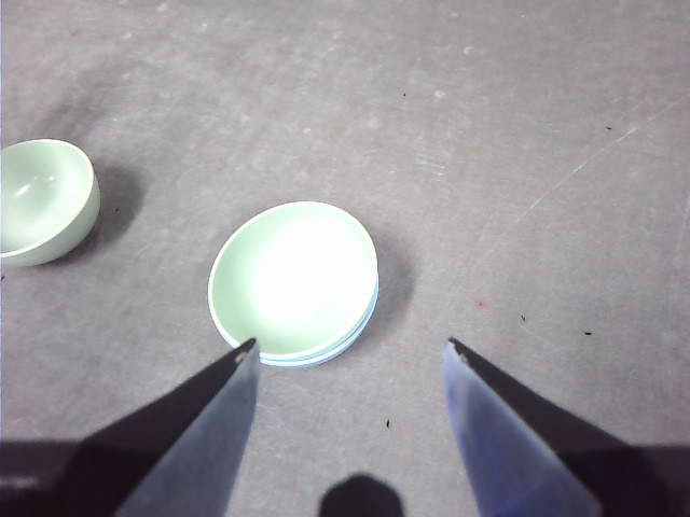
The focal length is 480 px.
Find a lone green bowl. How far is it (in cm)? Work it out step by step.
Location: (42, 199)
Edges: (50, 139), (50, 261)
Span in the image = 261 - 139 = 122 px
Actual span ≈ 11.7 cm
Distance from the camera = focal length · actual span / span in the image = 480 · 11.7 / 122 = 46.0 cm
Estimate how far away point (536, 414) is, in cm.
9.0
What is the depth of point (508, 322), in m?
0.416
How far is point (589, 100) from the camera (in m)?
0.538
